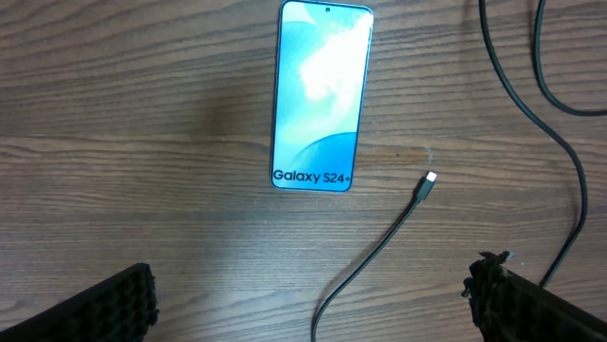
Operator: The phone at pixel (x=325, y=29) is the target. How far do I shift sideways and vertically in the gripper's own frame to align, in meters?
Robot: right 0.017, up 0.066
